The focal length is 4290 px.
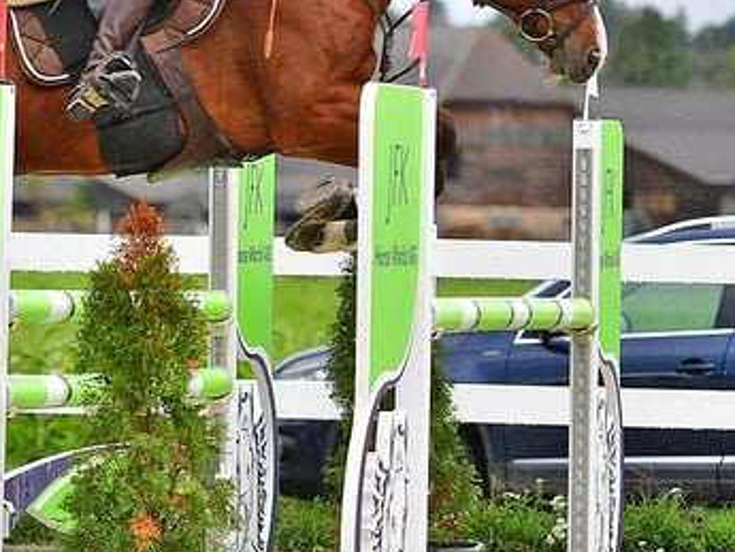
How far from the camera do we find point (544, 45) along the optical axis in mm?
11199

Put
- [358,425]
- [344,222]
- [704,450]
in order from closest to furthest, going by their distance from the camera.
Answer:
[358,425]
[344,222]
[704,450]

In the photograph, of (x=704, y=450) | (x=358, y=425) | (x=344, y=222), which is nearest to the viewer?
(x=358, y=425)

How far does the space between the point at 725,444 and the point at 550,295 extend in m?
1.00

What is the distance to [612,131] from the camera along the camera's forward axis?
456 inches

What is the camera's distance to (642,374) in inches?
612

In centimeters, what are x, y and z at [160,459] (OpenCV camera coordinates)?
(-42, 38, 879)

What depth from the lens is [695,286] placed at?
52.0 feet

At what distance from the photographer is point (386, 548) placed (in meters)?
9.06

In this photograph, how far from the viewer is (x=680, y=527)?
1464 cm

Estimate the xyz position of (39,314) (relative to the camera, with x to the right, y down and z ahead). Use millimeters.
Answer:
(-743, 87, 9708)

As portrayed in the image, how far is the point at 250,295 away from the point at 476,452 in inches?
154

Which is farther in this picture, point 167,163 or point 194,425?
point 167,163

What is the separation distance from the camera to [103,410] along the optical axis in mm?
8910

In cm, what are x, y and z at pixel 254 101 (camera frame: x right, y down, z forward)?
(-29, -44, 1086)

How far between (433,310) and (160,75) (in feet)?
4.19

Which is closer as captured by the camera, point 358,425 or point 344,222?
point 358,425

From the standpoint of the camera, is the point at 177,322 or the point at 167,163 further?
the point at 167,163

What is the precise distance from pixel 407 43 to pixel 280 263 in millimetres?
4019

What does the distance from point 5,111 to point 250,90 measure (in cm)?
159

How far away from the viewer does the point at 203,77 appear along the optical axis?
10.8 m

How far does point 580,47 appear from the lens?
1115cm

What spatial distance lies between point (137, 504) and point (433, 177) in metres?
1.09
